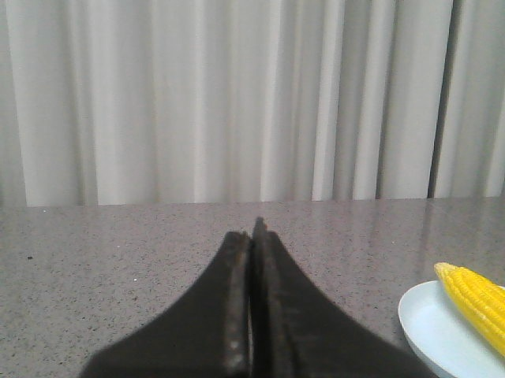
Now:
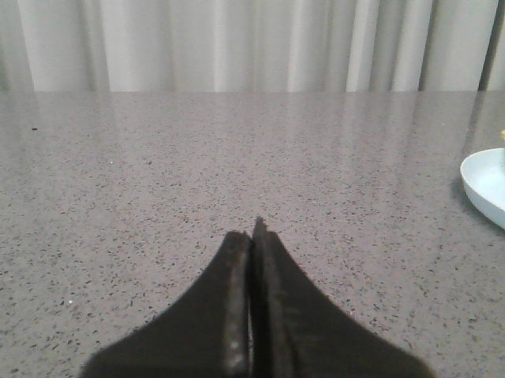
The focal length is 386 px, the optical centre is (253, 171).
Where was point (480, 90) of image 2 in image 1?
[429, 198]
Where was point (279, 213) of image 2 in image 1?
hidden
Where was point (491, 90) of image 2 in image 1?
[439, 198]
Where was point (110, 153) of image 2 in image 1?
[99, 287]
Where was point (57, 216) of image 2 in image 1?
[55, 366]
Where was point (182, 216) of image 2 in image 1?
hidden
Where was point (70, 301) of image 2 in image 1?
out of view
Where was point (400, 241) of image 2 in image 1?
out of view
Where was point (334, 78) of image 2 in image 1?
[302, 189]
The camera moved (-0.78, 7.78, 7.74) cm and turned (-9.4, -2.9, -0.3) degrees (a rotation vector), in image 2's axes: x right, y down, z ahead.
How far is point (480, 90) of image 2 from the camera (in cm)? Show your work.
In image 1: (429, 198)
Lens distortion: small
Corrected for the turn = (429, 198) rotated by (9.4, 2.9, 0.3) degrees = (454, 135)
Parallax in y = 135 - 90 = 45 px
Pixels from centre = 135 - 171 = -36 px
Depth = (focal length * move down - pixels from centre * move ahead) / parallax = (386 * 7.78 - (-36) * 7.74) / 45 = (3003.08 - (-278.64)) / 45 = 3281.72 / 45 = 72.9 cm
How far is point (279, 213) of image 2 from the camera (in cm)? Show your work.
In image 1: hidden, so can't triangulate
Depth by eye ≈ 30.2 cm
